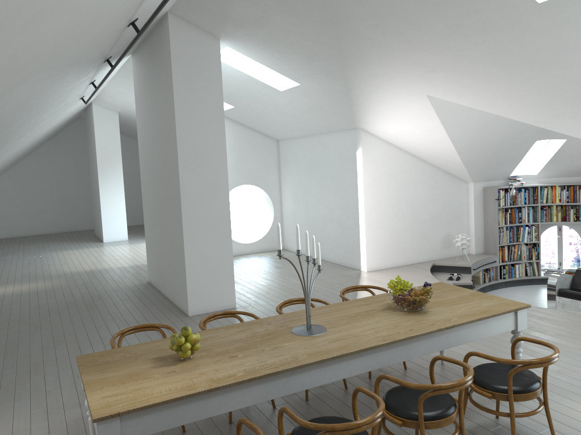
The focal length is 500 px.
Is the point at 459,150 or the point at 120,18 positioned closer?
the point at 120,18

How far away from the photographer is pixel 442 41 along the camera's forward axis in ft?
17.1

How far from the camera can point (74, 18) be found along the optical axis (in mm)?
3303

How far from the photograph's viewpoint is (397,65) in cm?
610

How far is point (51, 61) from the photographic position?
13.7ft

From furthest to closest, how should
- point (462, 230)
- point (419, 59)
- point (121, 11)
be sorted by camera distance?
point (462, 230)
point (419, 59)
point (121, 11)

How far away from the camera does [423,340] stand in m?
3.62

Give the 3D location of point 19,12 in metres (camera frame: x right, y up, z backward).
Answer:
(-1.28, 0.90, -2.38)

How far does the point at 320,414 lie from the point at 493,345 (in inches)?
90.6

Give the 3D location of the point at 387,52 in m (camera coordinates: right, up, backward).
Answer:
(1.13, 1.74, -5.85)

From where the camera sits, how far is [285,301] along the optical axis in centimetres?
485

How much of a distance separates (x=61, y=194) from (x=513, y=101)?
53.3 ft

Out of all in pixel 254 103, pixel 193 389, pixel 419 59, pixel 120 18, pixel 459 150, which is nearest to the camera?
pixel 193 389

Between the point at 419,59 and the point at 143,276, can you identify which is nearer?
the point at 419,59

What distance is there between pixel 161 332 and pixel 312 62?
13.7 ft

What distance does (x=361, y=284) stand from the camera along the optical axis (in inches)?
327

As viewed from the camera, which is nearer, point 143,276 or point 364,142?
point 364,142

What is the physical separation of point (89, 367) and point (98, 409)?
25.4 inches

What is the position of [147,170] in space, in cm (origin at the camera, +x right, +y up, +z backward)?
(-246, 56, -865)

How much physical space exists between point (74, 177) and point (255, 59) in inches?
518

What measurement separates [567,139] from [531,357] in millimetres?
5702

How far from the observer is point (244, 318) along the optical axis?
6.79 metres

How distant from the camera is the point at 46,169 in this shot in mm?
17790
